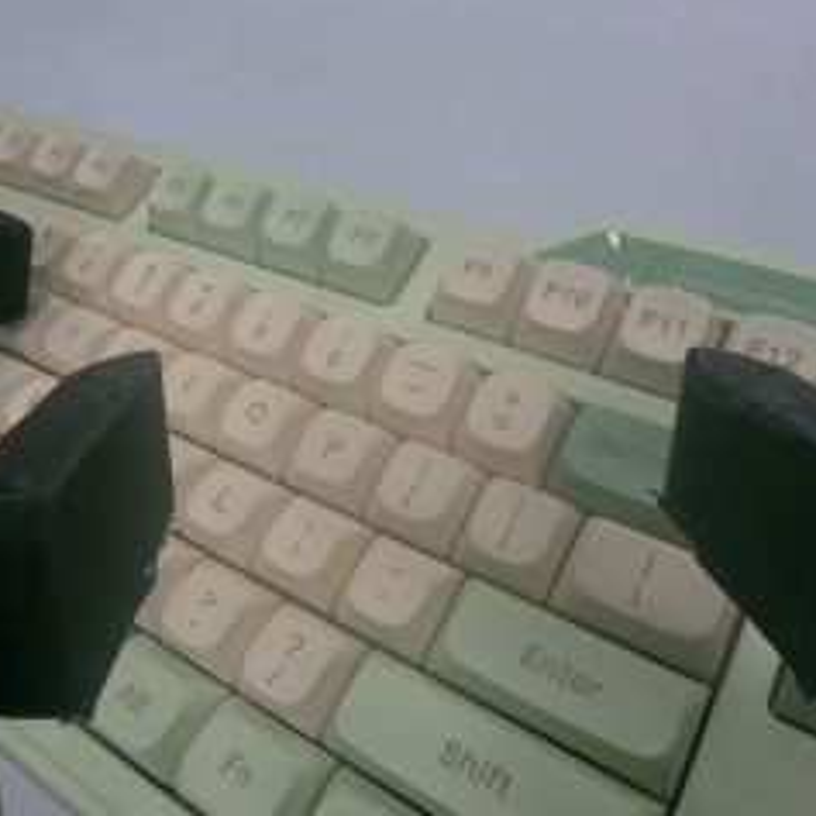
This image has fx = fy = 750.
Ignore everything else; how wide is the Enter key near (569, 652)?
1.7 centimetres
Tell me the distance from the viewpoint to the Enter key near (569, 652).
That's 11.3 centimetres.
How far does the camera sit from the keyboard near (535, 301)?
Maybe 14.7 centimetres.
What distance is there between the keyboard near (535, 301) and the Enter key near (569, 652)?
Looks like 6.7 centimetres.
